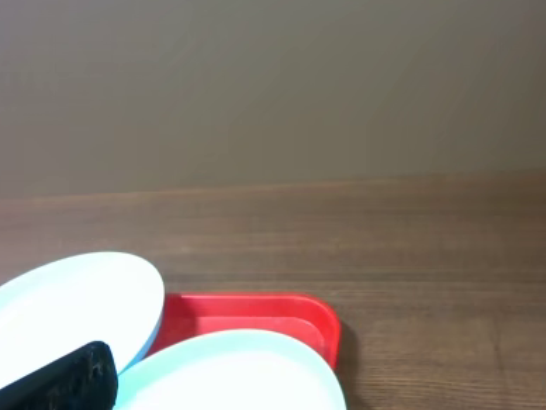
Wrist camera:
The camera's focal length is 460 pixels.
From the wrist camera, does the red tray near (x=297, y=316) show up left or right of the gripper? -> Left, judging by the image.
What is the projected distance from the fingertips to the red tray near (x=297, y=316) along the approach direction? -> 23.6 centimetres more.
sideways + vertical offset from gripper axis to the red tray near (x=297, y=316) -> The in-plane displacement from the gripper axis to the red tray near (x=297, y=316) amounts to 3.3 centimetres to the left and 18.0 centimetres down.
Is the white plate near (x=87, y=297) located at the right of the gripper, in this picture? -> No
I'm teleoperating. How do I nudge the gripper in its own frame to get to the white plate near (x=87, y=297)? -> It's 23.0 centimetres to the left, 18.7 centimetres down and 26.8 centimetres forward.
